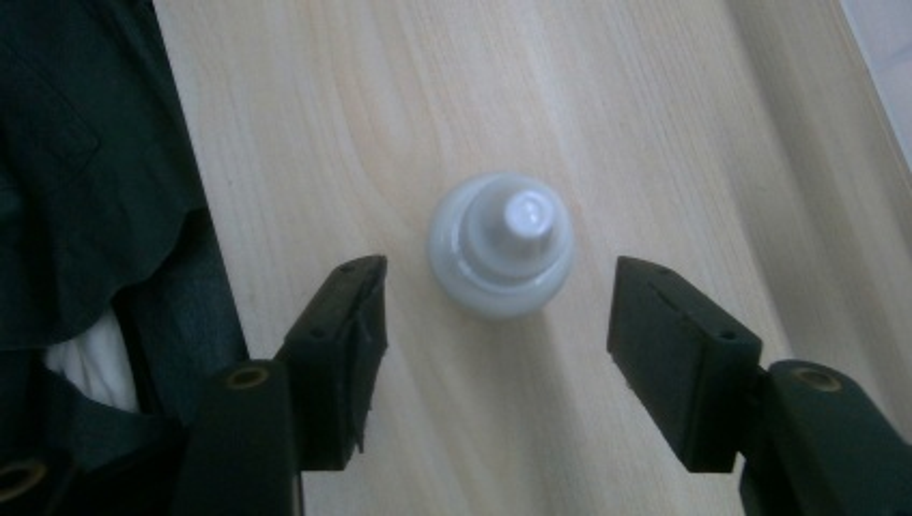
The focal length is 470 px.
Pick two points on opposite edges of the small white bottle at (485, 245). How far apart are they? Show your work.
Real span: about 4.4 cm
Opposite edges: (429, 245), (573, 245)
Apparent span = 573 - 429 = 144 px
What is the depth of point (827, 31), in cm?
14.9
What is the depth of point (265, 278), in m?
0.142
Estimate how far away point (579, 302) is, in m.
0.142
